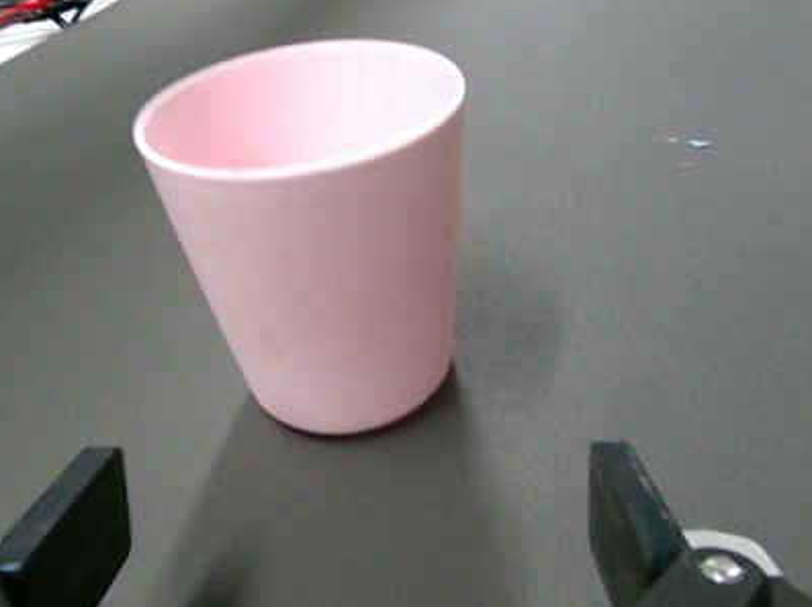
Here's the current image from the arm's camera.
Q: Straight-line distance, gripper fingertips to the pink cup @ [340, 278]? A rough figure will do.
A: Around 5 centimetres
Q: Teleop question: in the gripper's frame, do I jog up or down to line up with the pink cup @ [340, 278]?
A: Up
